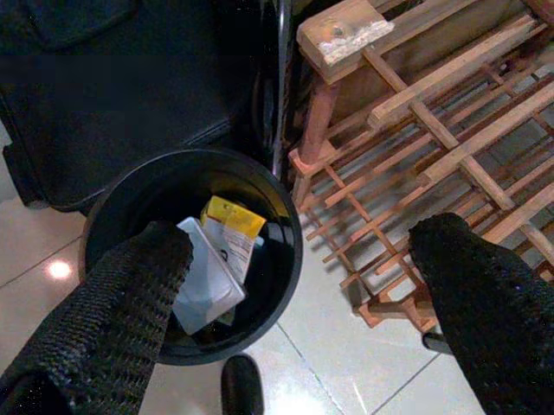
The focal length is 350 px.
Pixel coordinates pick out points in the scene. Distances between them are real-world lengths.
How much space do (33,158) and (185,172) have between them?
0.182m

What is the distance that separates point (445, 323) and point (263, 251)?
43.6 cm

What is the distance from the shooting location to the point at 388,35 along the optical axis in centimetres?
22.7

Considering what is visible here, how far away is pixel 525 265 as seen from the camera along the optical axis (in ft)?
0.230

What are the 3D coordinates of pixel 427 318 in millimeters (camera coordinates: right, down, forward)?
(156, 122, 362)

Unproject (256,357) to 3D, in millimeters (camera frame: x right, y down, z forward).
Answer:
(-35, 260, 582)

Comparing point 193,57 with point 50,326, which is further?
point 193,57

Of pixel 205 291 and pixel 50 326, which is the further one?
pixel 205 291

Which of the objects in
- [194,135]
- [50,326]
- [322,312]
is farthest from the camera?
[322,312]

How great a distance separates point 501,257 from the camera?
7.2 centimetres

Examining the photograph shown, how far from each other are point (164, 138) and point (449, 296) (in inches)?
15.51

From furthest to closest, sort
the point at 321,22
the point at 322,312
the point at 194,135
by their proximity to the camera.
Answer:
the point at 322,312 > the point at 194,135 > the point at 321,22

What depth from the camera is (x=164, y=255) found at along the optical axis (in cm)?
8.5

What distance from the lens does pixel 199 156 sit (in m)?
0.419

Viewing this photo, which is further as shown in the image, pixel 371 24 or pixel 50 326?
pixel 371 24

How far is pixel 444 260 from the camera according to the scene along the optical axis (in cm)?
8.6

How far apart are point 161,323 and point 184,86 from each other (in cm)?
40.8

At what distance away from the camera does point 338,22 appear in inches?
8.50

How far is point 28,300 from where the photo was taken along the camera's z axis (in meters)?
0.592

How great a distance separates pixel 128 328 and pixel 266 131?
0.992 ft

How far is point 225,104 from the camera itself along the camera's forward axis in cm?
43.1

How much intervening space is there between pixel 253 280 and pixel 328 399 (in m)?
0.251

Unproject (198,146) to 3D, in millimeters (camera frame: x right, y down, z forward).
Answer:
(-92, -65, 407)
